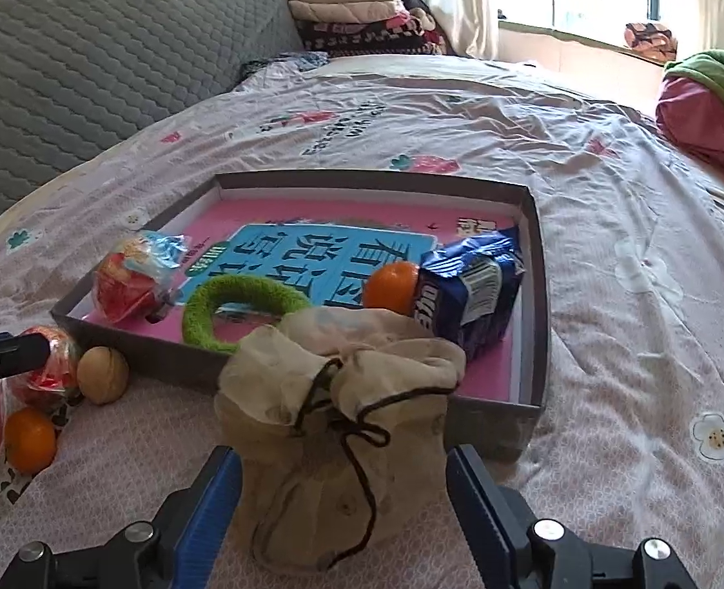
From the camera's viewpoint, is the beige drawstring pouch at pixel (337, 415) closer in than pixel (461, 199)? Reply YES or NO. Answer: YES
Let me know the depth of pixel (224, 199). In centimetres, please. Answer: 39.1 centimetres
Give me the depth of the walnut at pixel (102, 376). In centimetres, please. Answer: 18.4 centimetres
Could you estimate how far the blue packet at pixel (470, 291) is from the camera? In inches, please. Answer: 6.1 inches
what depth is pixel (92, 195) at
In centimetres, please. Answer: 45.8 centimetres
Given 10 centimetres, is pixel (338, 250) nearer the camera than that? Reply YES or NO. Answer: NO
